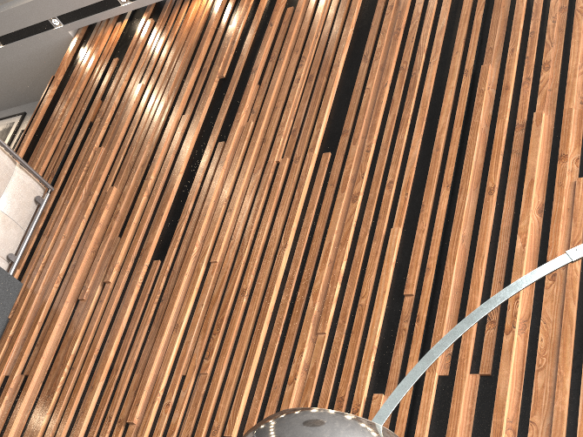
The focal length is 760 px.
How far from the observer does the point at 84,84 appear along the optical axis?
598 cm

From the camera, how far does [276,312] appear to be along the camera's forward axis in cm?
362

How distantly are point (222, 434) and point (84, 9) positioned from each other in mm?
4182

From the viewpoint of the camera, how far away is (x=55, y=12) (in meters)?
6.43

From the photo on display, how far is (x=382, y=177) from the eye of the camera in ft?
12.6

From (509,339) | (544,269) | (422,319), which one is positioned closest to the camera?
(544,269)

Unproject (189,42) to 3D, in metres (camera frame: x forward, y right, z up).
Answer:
(5.54, -0.71, 1.19)

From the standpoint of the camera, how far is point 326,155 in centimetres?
413

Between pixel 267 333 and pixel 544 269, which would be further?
pixel 267 333

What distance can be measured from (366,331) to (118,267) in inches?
68.3

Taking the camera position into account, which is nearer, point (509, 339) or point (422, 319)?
point (509, 339)

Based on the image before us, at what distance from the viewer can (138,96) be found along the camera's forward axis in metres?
5.46

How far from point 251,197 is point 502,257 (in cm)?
152

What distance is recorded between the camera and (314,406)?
318 cm

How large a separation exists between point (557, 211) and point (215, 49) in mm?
2900

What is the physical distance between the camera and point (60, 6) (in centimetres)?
636

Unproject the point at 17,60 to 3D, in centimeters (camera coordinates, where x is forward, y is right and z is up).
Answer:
(700, -240, 136)

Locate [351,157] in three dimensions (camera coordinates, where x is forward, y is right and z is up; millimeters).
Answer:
(3993, 309, 299)

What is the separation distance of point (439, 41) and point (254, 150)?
115cm

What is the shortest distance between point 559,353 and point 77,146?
3788mm

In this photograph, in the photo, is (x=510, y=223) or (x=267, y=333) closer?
(x=510, y=223)

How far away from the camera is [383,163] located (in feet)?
12.7

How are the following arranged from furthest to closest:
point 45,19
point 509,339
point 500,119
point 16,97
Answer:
point 16,97 > point 45,19 > point 500,119 > point 509,339
